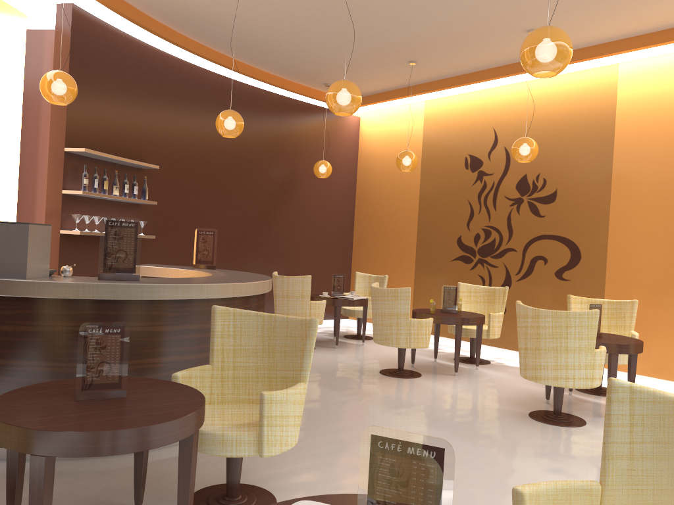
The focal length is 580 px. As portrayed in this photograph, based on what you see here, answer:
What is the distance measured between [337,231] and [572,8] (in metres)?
5.47

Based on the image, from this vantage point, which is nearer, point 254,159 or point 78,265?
point 78,265

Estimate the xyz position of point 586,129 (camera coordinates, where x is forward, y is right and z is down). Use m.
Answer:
(7.48, 3.20, -1.58)

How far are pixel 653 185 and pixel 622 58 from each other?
1.58 meters

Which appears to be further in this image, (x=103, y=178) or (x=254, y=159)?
(x=254, y=159)

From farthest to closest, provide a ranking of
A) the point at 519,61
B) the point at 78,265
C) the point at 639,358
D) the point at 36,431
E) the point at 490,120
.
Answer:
the point at 490,120 → the point at 519,61 → the point at 639,358 → the point at 78,265 → the point at 36,431

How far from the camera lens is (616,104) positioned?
721cm

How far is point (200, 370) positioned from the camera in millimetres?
3301

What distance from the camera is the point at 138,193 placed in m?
7.29

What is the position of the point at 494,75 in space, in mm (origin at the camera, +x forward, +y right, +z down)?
(8033, 2170, -2441)

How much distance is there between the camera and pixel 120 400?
2546 mm

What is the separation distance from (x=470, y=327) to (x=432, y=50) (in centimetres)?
361

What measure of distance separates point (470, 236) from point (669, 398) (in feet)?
23.0

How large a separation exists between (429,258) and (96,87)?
17.7ft

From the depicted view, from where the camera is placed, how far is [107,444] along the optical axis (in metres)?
2.14

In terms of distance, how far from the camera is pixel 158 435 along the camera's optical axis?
2254mm

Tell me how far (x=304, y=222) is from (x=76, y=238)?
13.8 feet

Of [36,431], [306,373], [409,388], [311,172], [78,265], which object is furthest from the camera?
[311,172]

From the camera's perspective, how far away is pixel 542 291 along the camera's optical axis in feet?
25.8

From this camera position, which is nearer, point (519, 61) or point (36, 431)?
point (36, 431)

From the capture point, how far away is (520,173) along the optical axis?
8.17m

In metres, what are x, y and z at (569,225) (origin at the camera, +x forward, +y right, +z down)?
(7.61, 3.02, -0.35)

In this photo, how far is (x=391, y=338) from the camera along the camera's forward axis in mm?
6349
